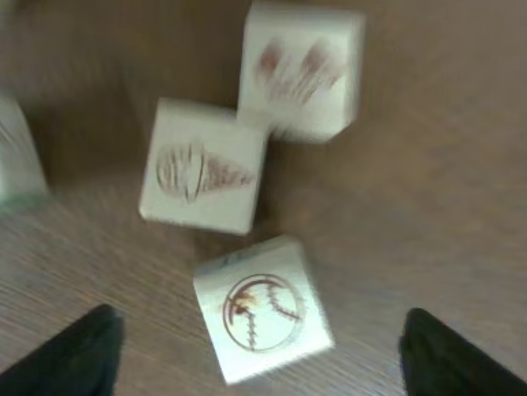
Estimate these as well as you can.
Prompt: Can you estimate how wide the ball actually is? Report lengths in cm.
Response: 2.1cm

